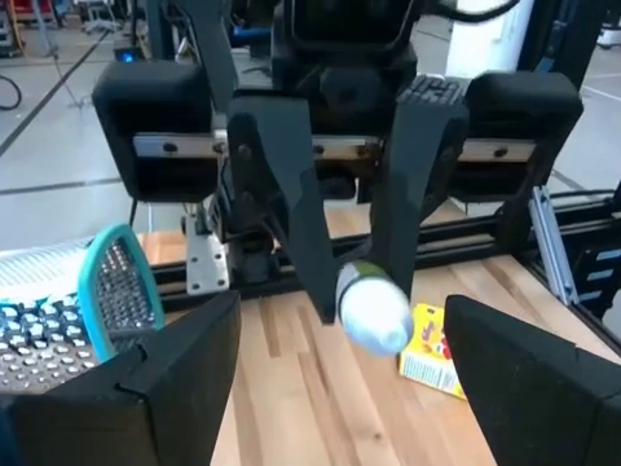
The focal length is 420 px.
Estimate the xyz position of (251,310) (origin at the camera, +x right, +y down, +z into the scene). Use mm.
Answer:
(-71, 92, 501)

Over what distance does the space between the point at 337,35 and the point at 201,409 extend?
142 mm

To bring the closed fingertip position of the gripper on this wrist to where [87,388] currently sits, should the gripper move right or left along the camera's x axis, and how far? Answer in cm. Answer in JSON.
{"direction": "left", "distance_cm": 4.1}

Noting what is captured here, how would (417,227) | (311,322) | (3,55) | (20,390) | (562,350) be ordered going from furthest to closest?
(3,55) > (311,322) > (20,390) > (417,227) > (562,350)

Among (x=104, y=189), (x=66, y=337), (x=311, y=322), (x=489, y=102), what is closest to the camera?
(x=489, y=102)

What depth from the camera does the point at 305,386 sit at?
1.358 ft

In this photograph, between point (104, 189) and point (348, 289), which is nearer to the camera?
point (348, 289)

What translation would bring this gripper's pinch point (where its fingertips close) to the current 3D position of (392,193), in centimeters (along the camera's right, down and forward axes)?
(1.9, -3.4, 3.5)

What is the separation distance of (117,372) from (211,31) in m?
0.432

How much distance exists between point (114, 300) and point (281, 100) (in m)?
0.311

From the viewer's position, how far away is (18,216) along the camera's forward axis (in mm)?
2211

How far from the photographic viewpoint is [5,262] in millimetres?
362

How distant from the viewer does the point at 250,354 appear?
44.7cm

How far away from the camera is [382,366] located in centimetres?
43.4

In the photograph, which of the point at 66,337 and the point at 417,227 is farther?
the point at 66,337

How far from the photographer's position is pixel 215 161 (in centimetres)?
18.1

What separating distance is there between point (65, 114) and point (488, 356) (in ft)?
13.591

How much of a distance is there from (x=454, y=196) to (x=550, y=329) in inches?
14.27

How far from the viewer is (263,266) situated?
50.1 cm

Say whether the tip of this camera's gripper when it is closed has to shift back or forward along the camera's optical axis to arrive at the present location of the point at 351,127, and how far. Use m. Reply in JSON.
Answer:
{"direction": "forward", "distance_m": 0.064}

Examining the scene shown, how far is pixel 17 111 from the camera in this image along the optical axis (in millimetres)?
3534

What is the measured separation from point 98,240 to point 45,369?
125 mm

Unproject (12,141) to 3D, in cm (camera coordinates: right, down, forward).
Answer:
(-218.2, -66.7, 302.0)

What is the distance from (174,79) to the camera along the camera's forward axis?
0.150 m

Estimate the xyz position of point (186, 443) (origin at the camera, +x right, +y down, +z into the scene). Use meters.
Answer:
(-0.021, 0.036, 0.071)

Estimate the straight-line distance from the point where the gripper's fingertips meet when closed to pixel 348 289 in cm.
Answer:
0.6

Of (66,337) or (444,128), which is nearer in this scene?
(444,128)
